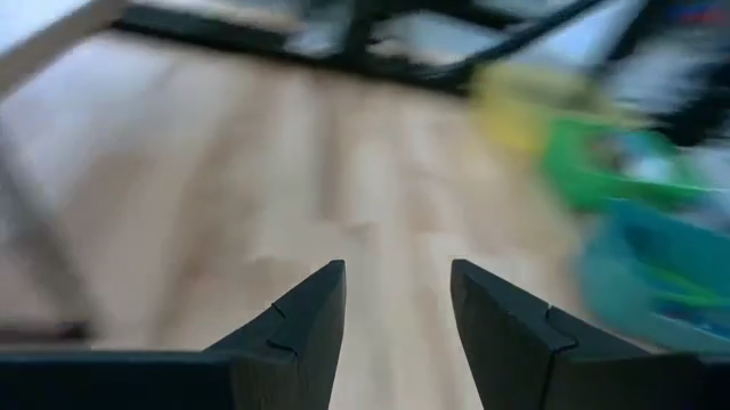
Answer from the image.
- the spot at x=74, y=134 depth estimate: 11.7 inches
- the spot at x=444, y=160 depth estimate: 16.0 inches
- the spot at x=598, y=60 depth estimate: 20.5 inches
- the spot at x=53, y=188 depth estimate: 10.0 inches
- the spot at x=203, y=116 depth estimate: 14.1 inches
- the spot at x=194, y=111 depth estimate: 14.1 inches
